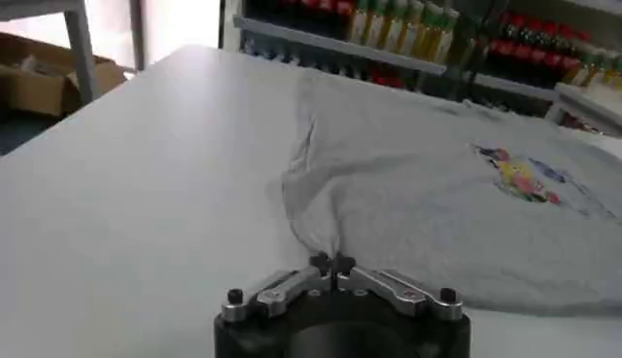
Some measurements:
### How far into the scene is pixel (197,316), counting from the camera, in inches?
Approx. 6.9 inches.

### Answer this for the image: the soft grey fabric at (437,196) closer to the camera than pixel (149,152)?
Nope.

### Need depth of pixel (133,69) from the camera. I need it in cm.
Approx. 195.9 centimetres.

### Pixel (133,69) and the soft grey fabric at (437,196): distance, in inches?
Approx. 85.0 inches.

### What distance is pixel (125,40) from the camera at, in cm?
Approx. 188.5 centimetres.

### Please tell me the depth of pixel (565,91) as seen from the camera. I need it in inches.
Approx. 46.4 inches.

